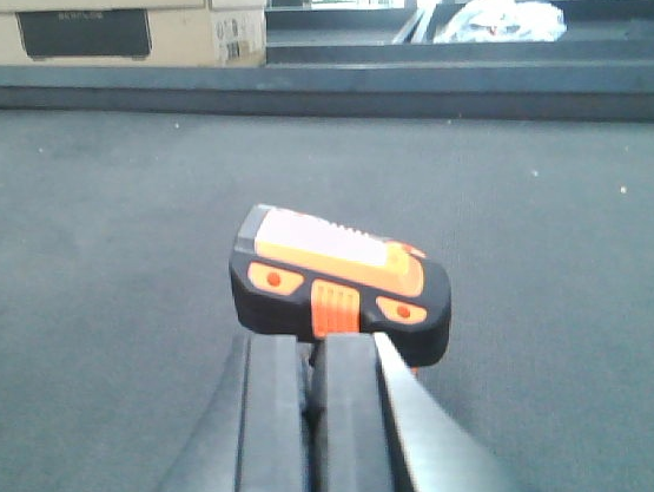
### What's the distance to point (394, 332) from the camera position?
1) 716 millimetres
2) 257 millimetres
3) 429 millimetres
2

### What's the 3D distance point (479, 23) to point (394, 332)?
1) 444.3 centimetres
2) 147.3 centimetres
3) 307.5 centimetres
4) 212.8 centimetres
2

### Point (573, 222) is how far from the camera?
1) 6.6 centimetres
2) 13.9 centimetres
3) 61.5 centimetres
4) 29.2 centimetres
3

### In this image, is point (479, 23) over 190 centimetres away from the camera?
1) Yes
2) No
2

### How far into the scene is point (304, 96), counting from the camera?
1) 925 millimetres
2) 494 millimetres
1

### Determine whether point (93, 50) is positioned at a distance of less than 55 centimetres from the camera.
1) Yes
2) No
2

